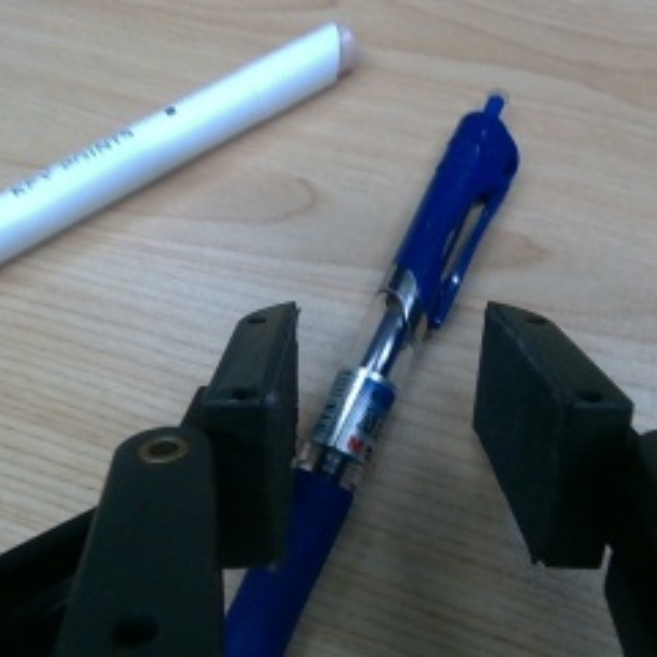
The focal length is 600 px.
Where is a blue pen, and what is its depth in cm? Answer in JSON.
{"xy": [395, 362], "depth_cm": 10.9}
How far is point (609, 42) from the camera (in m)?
0.15
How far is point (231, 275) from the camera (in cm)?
12.8
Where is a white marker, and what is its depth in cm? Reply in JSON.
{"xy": [50, 176], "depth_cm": 12.7}
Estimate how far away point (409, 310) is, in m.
0.11
